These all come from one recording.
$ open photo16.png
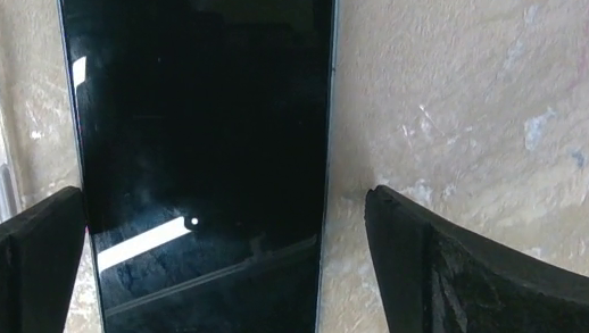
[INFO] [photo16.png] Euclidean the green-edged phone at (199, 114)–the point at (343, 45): 1.7in
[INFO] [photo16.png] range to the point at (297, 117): 5.5in
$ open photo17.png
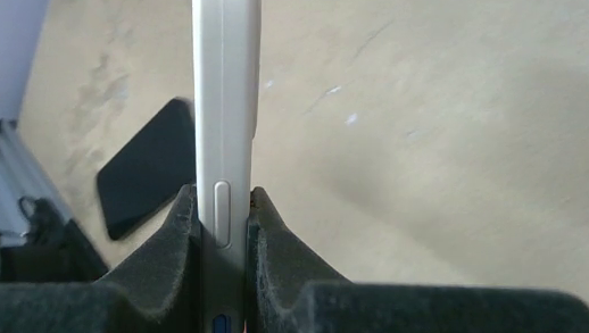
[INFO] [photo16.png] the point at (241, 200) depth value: 5.8in
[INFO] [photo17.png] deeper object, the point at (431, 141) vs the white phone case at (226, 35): The point at (431, 141)
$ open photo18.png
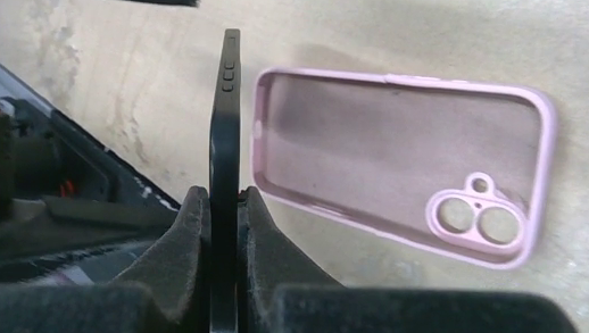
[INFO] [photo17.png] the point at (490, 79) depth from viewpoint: 9.5in
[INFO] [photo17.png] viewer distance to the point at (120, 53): 18.0in
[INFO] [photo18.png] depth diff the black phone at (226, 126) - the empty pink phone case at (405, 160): -4.7in
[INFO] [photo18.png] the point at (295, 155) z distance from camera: 11.2in
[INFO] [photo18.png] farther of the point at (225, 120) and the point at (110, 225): The point at (110, 225)
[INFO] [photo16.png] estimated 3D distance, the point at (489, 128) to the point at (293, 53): 2.5in
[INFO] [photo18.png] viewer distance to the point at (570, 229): 8.1in
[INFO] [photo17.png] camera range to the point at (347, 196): 11.4in
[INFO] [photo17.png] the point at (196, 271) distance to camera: 3.3in
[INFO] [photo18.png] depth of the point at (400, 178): 9.8in
